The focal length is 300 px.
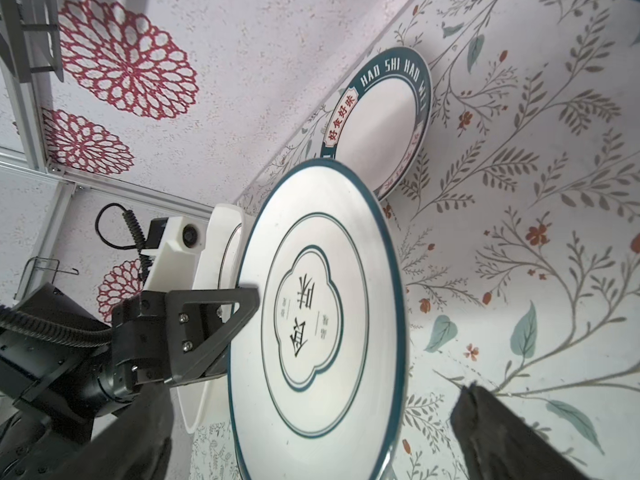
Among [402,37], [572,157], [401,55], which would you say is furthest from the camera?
[402,37]

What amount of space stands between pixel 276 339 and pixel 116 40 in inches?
19.68

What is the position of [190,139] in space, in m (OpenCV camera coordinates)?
(-0.273, -0.199, 0.637)

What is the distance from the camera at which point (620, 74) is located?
6.95 inches

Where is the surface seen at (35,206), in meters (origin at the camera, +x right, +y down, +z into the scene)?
(-0.639, -0.071, 0.680)

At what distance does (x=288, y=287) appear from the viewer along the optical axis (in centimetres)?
20.4

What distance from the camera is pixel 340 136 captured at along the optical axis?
40.6 cm

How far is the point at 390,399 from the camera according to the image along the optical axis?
102 millimetres

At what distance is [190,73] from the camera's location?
496 millimetres

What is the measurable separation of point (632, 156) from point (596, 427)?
13.8cm

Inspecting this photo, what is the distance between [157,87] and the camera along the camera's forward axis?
52.0 centimetres

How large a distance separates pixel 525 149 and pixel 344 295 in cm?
17.2

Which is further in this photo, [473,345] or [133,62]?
[133,62]

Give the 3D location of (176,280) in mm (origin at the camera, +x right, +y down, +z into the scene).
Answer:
(-130, 34, 277)

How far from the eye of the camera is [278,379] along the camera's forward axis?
0.636 feet

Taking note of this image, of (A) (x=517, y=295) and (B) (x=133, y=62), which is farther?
(B) (x=133, y=62)

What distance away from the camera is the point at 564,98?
19.9 centimetres

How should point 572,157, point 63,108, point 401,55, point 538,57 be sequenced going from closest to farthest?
point 572,157 < point 538,57 < point 401,55 < point 63,108

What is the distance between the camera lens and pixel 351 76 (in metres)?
0.43

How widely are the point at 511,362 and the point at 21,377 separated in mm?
358

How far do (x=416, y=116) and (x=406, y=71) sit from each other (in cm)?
5.8

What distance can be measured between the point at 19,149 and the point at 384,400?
0.91 meters

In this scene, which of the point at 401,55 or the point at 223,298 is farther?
the point at 401,55
